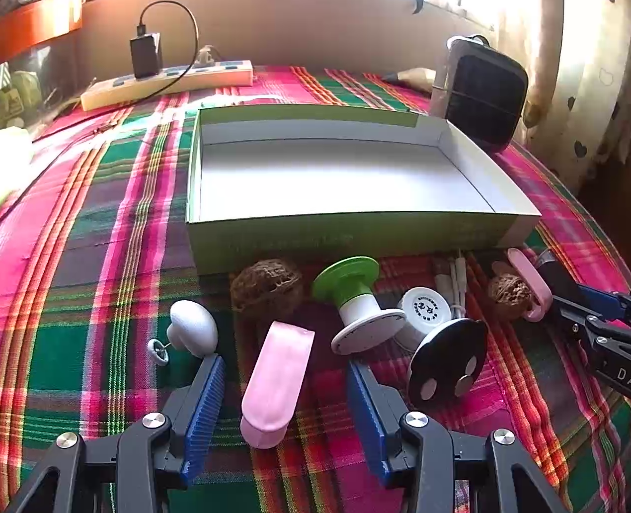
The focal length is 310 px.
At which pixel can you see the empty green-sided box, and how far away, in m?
(333, 179), 0.223 m

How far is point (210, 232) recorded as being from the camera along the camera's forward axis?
0.423ft

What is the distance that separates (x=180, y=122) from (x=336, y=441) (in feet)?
1.016

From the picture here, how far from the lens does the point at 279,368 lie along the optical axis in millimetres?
101

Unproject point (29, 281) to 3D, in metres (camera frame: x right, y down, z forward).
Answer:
(-0.177, 0.011, 0.128)

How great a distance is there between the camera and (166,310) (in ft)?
0.439

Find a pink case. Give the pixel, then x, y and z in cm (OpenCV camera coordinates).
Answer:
(276, 383), at (-1.3, 4.3, 9.7)

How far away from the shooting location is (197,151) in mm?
191

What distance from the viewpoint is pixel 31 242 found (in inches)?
5.80

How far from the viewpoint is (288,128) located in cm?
24.8

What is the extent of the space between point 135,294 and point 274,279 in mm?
77

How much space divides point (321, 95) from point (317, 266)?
0.307 metres

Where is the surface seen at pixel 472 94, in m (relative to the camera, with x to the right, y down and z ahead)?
(0.184, -0.188, 0.283)

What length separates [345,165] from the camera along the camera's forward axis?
23.9 centimetres

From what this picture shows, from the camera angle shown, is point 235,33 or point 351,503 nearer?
point 351,503

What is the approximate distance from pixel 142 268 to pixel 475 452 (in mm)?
171

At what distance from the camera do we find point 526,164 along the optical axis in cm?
36.1

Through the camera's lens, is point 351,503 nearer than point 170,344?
Yes

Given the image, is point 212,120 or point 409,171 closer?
point 212,120
